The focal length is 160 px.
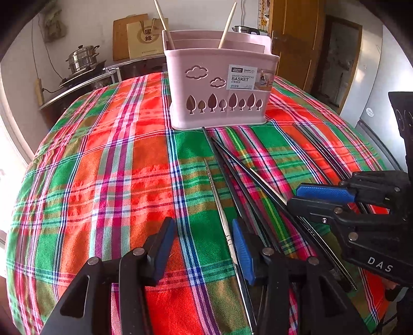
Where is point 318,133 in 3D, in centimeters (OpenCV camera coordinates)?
(19.9, -8.1, 21.5)

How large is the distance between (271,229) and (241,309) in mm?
71

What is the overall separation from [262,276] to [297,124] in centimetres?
25.6

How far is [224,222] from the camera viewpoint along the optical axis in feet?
0.413

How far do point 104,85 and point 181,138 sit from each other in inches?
44.96

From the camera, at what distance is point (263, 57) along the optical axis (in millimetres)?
140

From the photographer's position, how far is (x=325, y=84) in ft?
7.038

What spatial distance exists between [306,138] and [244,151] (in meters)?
0.121

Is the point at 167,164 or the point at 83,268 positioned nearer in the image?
the point at 83,268

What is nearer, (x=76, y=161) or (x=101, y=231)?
(x=101, y=231)

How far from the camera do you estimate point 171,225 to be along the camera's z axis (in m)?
0.109

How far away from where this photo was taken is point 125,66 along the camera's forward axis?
2.567 feet

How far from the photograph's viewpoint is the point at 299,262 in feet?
0.223

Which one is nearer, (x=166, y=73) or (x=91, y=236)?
(x=91, y=236)

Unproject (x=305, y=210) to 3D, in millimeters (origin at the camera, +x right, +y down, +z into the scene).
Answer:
(84, 24, 111)

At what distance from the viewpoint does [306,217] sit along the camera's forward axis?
11.0 cm

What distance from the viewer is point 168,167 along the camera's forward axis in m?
0.162
